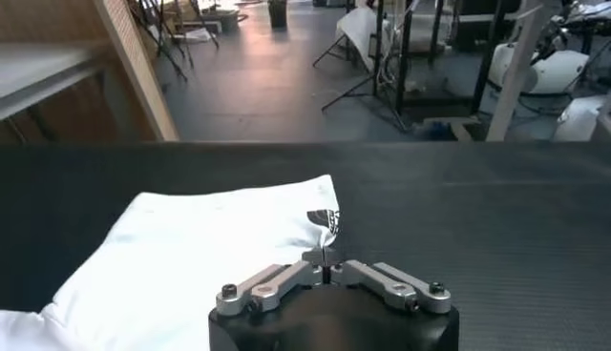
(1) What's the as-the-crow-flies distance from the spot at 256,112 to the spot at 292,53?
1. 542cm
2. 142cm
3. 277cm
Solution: 2.
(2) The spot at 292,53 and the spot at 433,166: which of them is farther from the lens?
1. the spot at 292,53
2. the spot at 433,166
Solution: 1.
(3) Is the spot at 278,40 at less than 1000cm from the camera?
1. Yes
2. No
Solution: 1.
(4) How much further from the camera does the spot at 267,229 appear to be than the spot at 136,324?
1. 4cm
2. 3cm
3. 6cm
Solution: 3.
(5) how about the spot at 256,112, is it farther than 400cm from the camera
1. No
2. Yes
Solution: 1.
